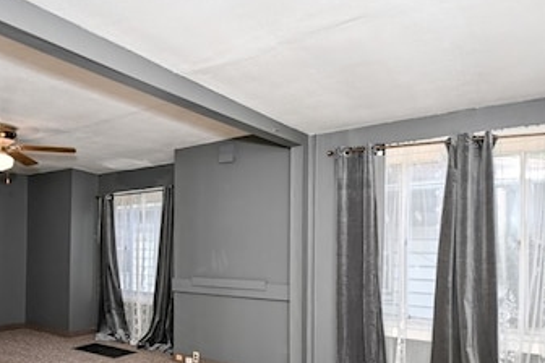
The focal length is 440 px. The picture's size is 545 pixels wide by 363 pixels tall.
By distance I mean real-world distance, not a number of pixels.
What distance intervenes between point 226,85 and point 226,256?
212cm

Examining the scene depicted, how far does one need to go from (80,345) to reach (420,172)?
14.8 feet

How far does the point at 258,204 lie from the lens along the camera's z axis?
436 cm

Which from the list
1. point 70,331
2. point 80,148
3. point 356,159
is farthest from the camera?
point 70,331

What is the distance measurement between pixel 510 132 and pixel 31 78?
10.8ft

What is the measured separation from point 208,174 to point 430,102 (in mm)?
2278

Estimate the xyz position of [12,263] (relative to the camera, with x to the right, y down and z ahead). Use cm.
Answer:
(-398, 124, 611)

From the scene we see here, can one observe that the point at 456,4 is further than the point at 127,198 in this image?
No

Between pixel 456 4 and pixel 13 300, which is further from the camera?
pixel 13 300

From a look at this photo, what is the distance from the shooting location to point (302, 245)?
4039mm

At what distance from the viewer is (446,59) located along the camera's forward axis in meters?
2.69

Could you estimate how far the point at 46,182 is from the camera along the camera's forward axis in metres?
6.24

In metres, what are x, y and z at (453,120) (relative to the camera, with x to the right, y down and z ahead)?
(1.35, -0.43, 3.66)

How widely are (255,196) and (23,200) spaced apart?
4.18 metres

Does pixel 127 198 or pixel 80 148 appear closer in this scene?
pixel 80 148

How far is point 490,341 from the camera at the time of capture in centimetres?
321

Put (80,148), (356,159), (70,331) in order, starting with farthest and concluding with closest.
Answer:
(70,331), (80,148), (356,159)

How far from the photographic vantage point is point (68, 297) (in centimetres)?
572

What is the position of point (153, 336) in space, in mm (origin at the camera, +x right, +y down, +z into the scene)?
(-1516, 1963, 5157)

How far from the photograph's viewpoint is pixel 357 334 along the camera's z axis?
3690 millimetres

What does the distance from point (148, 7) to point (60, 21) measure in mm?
427

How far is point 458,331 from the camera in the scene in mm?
3326

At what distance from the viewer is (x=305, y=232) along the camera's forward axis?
4.04 meters
